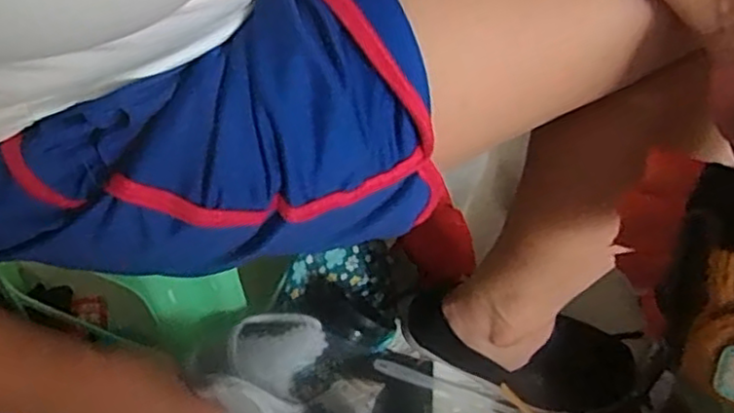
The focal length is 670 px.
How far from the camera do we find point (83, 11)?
0.621ft

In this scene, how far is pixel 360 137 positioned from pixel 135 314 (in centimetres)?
45.4

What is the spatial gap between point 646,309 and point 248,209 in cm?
21.5

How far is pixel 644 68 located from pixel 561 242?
0.139 meters

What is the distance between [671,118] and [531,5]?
0.095 m

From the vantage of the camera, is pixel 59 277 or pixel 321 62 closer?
pixel 321 62

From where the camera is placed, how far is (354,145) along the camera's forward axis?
311 mm

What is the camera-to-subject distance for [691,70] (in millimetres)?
330

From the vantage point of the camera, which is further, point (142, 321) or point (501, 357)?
point (142, 321)

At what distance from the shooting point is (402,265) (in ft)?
2.283

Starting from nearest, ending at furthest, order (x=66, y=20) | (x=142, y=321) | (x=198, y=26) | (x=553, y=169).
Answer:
(x=66, y=20) → (x=198, y=26) → (x=553, y=169) → (x=142, y=321)

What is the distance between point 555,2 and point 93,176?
0.226m

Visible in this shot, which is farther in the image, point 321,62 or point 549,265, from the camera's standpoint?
point 549,265

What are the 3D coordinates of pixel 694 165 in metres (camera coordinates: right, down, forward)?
(0.160, -0.019, 0.332)

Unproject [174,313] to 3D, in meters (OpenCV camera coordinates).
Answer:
(-0.148, 0.083, 0.503)

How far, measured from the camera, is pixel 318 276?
648mm

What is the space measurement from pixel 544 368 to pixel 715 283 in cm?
34.5

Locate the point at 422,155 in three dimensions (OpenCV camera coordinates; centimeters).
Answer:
(2.7, -2.4, 32.7)

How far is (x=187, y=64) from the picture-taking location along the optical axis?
31.0cm

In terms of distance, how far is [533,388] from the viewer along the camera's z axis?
0.610 meters

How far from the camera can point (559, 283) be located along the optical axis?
0.488 metres

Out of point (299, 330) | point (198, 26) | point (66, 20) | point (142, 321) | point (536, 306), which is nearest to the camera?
point (66, 20)

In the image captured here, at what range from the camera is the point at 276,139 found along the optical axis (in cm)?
30.0
